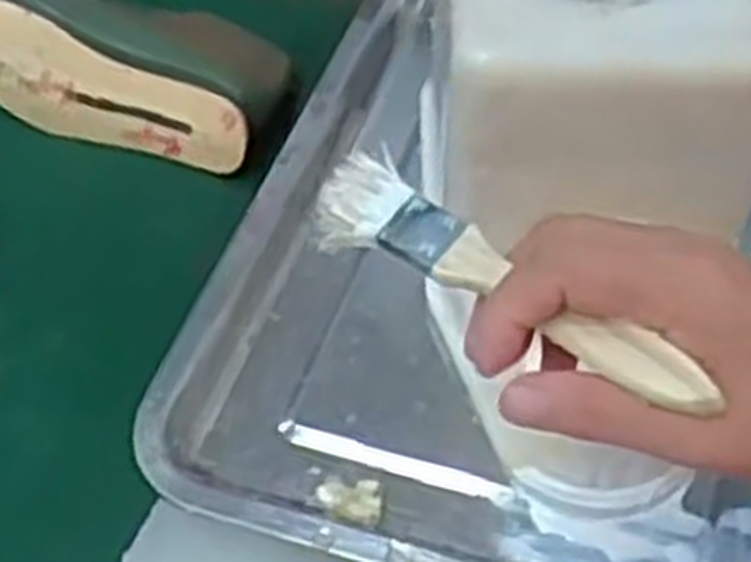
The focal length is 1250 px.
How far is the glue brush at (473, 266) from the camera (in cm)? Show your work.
Edge pixels: (317, 196), (720, 390)
Physical size parallel to the image plane ≈ 14.2 cm
Apparent size = √((720 − 317)² + (390 − 196)²) = 447 px
Depth = focal length × physical size ÷ apparent size = 1250 × 14.2 ÷ 447 = 39.7 cm
